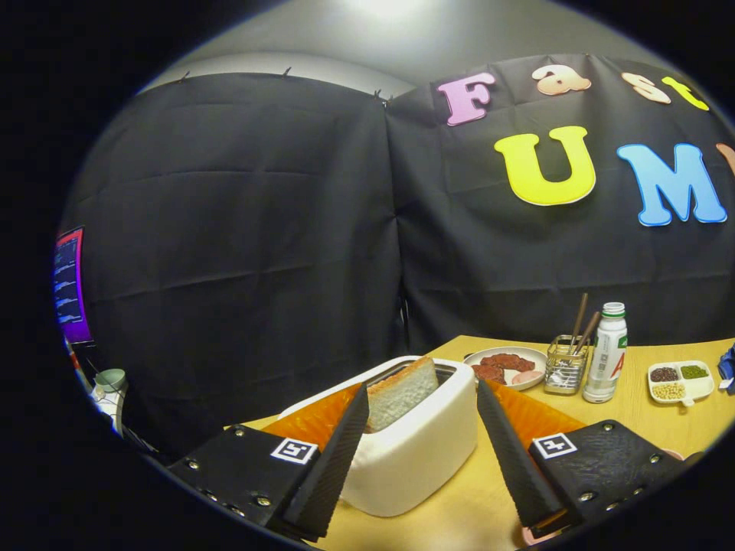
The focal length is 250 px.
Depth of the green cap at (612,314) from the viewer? 21.1cm.
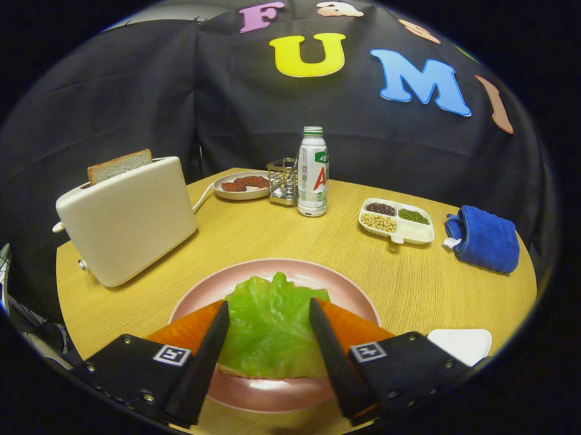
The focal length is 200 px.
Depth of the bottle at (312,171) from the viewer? 35.8cm.
